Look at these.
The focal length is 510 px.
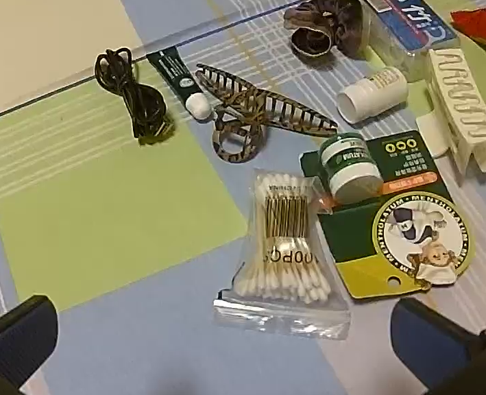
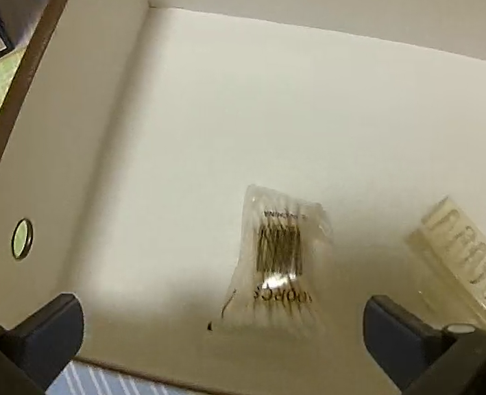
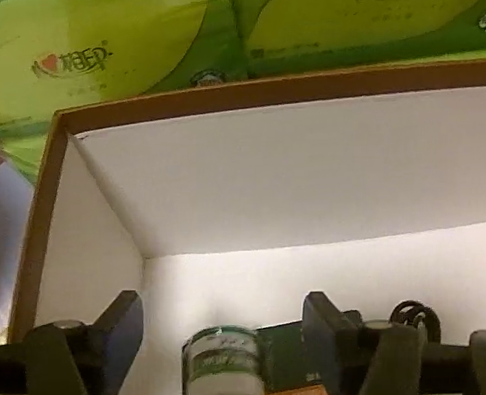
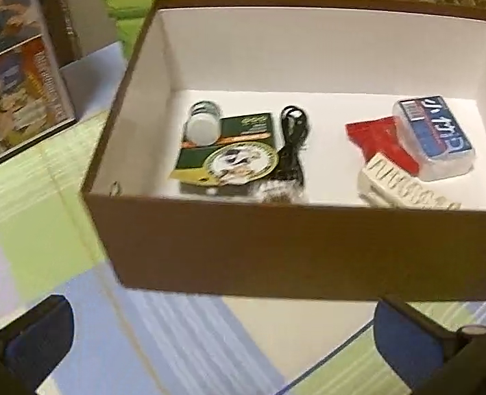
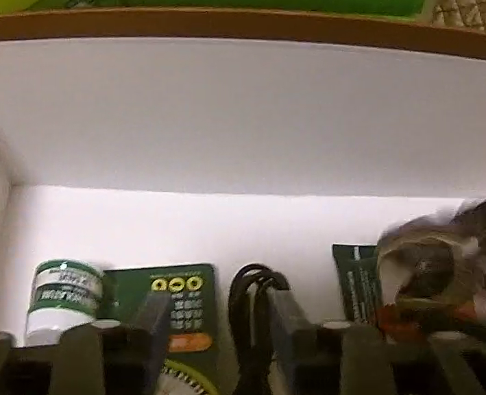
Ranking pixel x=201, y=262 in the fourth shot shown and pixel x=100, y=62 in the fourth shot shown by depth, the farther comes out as pixel x=100, y=62 in the fourth shot shown.
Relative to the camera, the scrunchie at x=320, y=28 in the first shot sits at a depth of 353 mm.
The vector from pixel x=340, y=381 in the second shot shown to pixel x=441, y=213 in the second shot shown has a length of 106 mm.
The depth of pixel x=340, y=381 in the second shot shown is 268 mm.
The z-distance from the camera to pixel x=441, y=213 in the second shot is 252 mm.
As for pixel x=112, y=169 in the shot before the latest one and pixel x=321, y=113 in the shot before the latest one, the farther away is pixel x=321, y=113 in the shot before the latest one.
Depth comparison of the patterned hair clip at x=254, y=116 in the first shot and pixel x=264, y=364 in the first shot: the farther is the patterned hair clip at x=254, y=116 in the first shot.
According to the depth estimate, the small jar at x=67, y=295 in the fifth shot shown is 200 mm from the camera.
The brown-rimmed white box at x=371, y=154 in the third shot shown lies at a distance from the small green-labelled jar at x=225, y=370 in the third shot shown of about 110 mm.
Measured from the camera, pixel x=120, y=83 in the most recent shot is 193 mm away.
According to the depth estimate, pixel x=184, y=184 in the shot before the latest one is 474 mm from the camera.
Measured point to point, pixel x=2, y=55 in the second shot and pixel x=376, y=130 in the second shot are 278 mm apart.
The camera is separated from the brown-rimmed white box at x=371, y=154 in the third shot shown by 213 mm.
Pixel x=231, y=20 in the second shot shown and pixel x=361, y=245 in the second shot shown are 183 mm apart.
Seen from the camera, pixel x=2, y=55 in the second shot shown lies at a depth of 347 mm.
